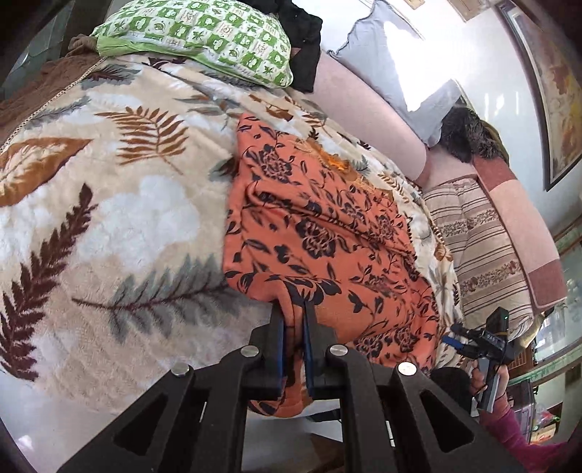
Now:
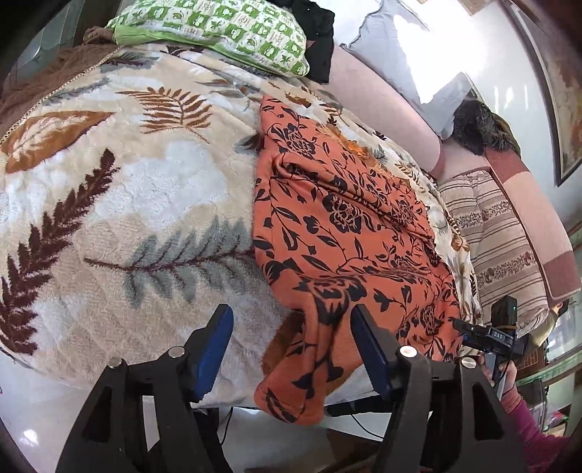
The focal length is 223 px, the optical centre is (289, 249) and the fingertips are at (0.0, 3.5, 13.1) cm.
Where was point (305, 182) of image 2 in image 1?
[278, 209]
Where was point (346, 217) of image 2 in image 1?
[319, 241]
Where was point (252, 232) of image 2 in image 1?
[222, 268]
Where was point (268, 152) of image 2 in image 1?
[241, 180]
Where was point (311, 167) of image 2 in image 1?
[284, 193]
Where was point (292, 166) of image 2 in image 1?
[265, 194]
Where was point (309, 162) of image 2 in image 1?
[283, 188]
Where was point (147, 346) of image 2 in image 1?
[134, 375]
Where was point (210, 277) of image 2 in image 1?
[184, 313]
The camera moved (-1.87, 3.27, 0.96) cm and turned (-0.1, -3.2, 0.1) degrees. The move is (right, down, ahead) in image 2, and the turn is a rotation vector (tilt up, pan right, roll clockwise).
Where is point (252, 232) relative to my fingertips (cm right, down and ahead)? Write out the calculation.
Same point in image 1: (222, 268)
Lens distortion: small
With the camera's turn undone = (222, 268) rotated by (0.1, 3.2, -0.1) degrees = (235, 267)
Shift in y = 267 − 232 = 35 px
Pixels from centre = 267 − 249 = 18 px
Depth = (focal length × move down − pixels from centre × move ahead) ÷ shift = (223 × 3.27 − 18 × 0.96) ÷ 35 = (729.21 − 17.28) ÷ 35 = 711.93 ÷ 35 = 20.3 cm
Right of the camera = (x − centre x) × depth ÷ focal length = (252 − 289) × 20.3 ÷ 223 = -3.4 cm
Down from the camera = (y − centre y) × depth ÷ focal length = (232 − 249) × 20.3 ÷ 223 = -1.5 cm
From the fingertips = (right, down, depth) − fingertips = (-3.4, -1.5, 20.3) − (0.0, 3.5, 13.1) = (-3.4, -5.0, 7.2) cm
Would closing now pinch that exact spot? no
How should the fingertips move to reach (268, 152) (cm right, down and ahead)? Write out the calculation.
Same point in image 1: (241, 180)
Lens distortion: too large to triangulate
Estimated depth ≈ 25.2 cm
Right of the camera ≈ -2.6 cm
Down from the camera ≈ -11.8 cm
From the fingertips = (right, down, depth) − fingertips = (-2.6, -11.8, 25.2) − (0.0, 3.5, 13.1) = (-2.6, -15.3, 12.1) cm
Would closing now pinch that exact spot? no
